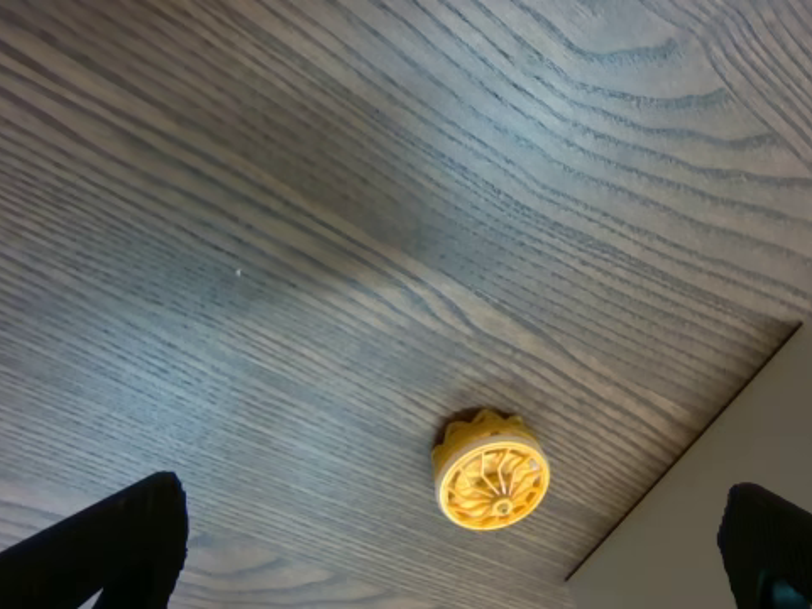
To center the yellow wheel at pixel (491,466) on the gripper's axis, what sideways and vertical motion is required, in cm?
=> Shift 1.5 cm to the right and 9.4 cm down.
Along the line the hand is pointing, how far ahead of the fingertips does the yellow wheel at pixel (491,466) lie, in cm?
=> 11.2 cm.
